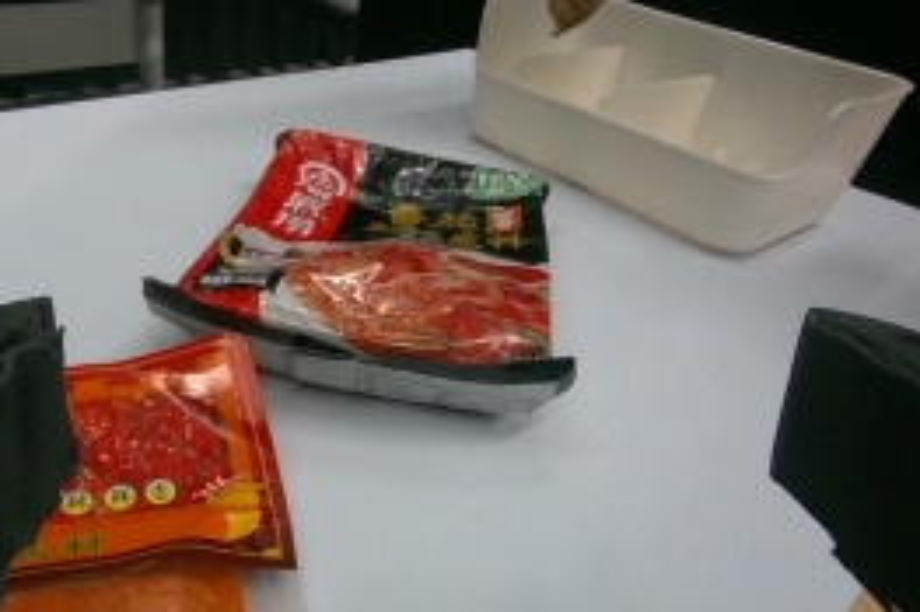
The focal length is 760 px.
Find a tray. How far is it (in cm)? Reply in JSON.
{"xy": [729, 180], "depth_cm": 39.7}
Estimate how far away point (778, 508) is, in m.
0.259
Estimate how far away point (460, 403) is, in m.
0.270
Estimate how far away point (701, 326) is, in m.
0.356
